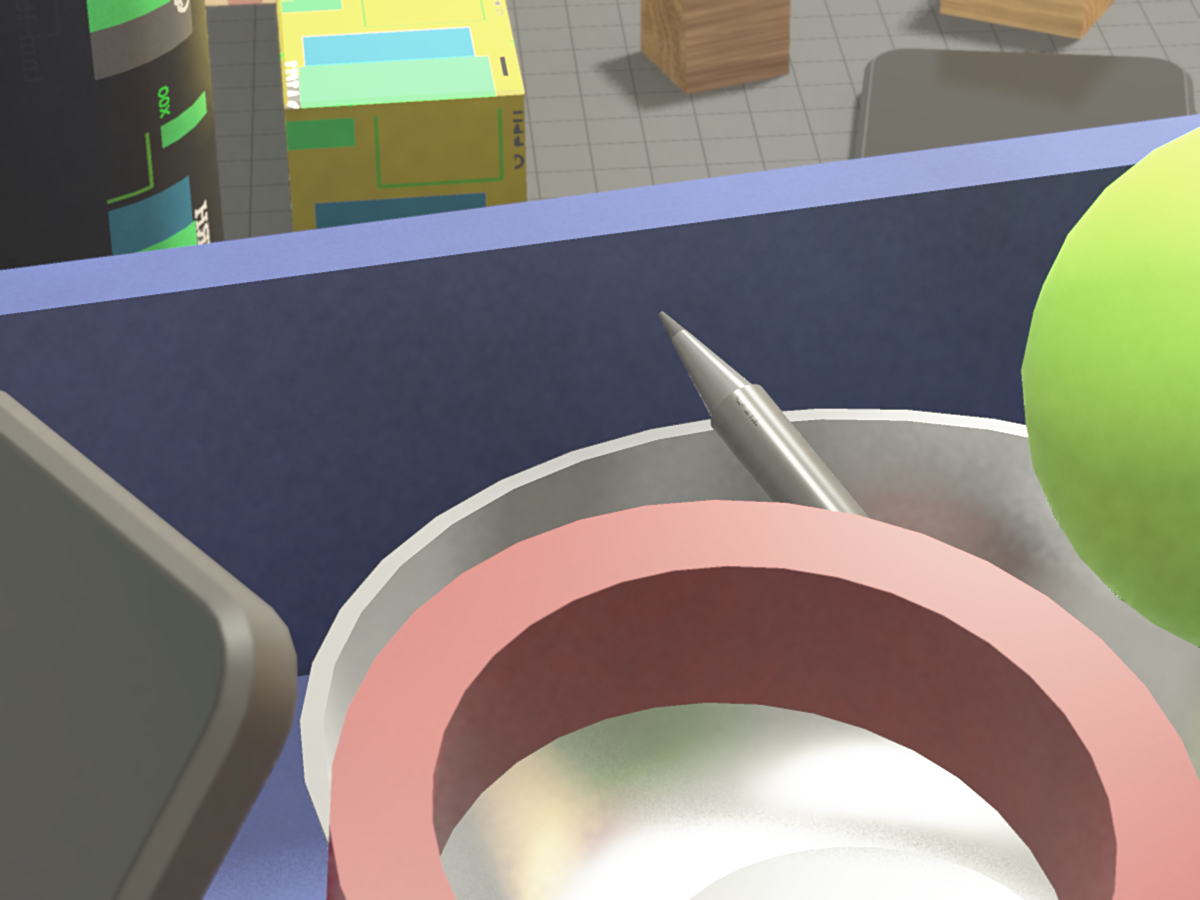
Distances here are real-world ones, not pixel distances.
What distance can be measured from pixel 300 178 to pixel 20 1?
8.6 centimetres

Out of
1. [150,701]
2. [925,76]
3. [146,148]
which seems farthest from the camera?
[925,76]

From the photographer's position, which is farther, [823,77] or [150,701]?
[823,77]

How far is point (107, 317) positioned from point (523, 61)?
25.7cm

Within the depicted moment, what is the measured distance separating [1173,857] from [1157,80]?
0.358m

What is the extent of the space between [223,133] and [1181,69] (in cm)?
20.2

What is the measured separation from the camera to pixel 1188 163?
0.423m

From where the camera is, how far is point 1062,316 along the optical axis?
0.426 metres

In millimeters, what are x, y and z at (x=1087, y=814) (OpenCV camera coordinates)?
(56, 42, 383)

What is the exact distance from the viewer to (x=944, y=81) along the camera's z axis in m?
0.704

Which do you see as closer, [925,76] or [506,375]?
[506,375]

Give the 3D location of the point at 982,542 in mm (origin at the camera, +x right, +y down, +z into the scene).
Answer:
(57, 14, 501)

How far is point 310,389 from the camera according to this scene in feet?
1.664

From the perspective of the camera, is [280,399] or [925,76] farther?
[925,76]

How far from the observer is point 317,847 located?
497 mm

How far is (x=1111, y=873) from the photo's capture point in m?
0.372

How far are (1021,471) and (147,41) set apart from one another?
17.9 cm

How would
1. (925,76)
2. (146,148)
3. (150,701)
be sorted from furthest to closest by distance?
1. (925,76)
2. (146,148)
3. (150,701)

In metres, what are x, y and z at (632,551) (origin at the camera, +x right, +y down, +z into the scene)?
(0.004, 0.012, 0.398)

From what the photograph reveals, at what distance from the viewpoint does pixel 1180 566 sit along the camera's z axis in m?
0.418

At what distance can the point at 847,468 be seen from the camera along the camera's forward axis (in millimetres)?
502

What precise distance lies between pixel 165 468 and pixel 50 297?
3.3 cm

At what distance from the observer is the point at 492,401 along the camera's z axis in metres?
0.516
